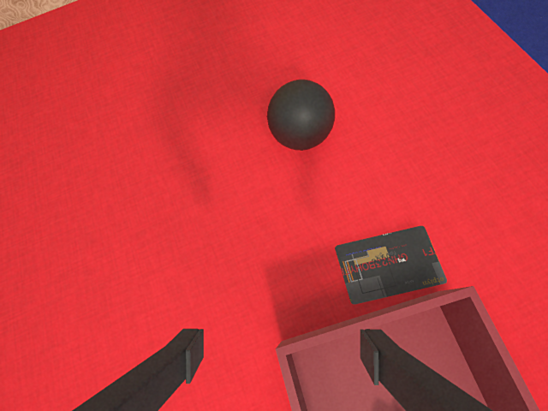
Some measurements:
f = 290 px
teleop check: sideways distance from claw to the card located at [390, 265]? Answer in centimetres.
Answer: right: 9.8
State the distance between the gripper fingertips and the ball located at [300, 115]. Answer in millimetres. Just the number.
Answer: 184
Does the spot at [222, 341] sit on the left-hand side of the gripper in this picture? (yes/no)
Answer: yes
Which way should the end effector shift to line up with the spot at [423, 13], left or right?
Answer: right
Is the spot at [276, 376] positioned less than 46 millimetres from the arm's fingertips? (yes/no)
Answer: no
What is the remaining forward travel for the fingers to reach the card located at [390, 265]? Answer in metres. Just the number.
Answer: 0.112
